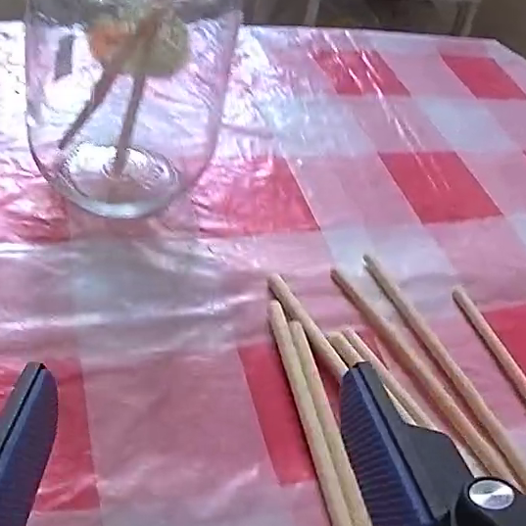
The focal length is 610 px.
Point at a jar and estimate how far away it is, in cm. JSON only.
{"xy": [131, 8], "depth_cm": 19.2}
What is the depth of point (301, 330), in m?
0.221
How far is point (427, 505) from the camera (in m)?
0.075
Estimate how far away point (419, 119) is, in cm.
35.3
